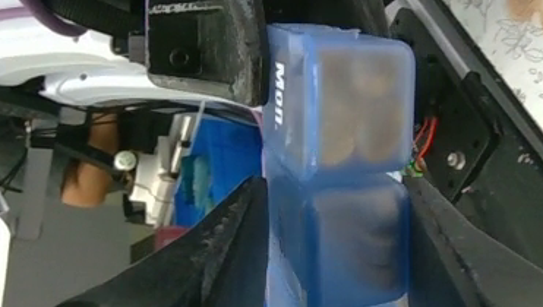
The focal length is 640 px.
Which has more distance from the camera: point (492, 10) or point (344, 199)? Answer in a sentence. Between point (344, 199) and point (492, 10), the object deeper in the scene is point (492, 10).
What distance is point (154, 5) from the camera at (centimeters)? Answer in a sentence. Seen from the camera, point (154, 5) lies at a depth of 20.0 cm.
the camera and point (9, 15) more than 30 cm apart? yes
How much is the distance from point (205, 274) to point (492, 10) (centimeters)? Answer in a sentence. The Euclidean distance from point (205, 274) to point (492, 10) measures 42.9 cm.
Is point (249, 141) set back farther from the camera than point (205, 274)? yes
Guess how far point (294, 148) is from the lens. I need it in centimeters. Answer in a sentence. Point (294, 148) has a depth from the camera of 12.5 cm.
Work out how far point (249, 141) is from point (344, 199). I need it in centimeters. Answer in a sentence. distance from point (249, 141) to point (344, 199) is roughly 79.1 cm
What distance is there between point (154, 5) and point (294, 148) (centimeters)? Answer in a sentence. From point (154, 5) to point (294, 148) it is 9.7 cm.
